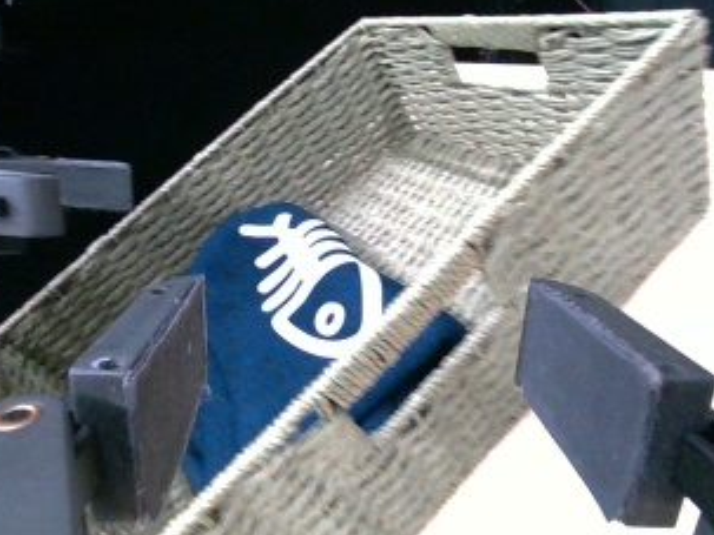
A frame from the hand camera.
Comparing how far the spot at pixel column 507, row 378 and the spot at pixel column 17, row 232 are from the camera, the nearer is the spot at pixel column 17, row 232.
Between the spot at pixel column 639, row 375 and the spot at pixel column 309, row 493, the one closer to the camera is the spot at pixel column 639, row 375.
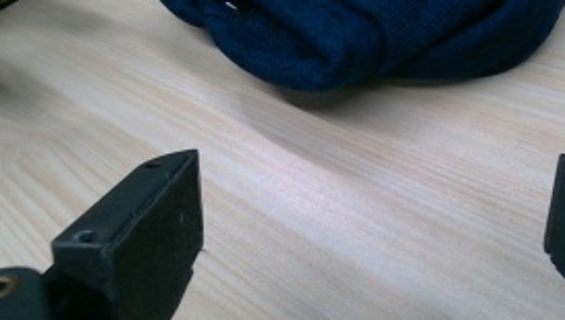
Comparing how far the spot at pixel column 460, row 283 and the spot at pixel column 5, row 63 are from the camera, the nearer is the spot at pixel column 460, row 283.
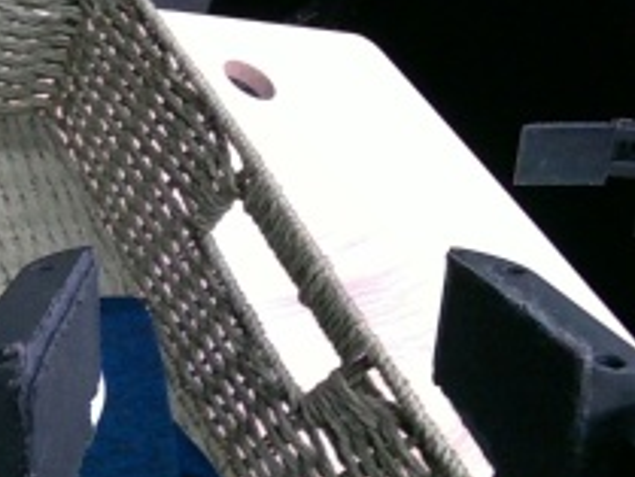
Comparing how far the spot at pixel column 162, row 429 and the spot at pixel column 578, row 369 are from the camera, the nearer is the spot at pixel column 578, row 369.
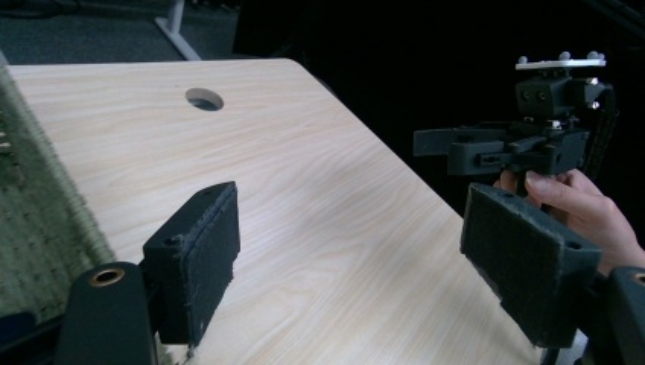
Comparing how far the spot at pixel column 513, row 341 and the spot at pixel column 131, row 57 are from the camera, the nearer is the spot at pixel column 513, row 341.
